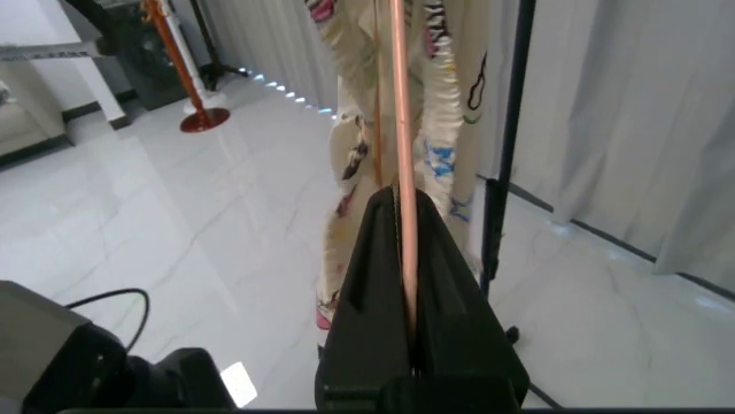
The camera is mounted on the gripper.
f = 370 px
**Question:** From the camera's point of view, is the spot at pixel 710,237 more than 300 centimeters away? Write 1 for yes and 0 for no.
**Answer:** 0

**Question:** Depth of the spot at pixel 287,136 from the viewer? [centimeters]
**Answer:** Roughly 252.0 centimeters.

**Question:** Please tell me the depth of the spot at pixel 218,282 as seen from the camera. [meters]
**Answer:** Roughly 1.624 meters.

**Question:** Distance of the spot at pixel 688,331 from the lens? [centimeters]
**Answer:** Roughly 115.5 centimeters.

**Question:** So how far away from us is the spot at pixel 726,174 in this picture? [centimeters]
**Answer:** Roughly 107.7 centimeters.

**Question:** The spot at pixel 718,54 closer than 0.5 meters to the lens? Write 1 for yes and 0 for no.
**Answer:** 0

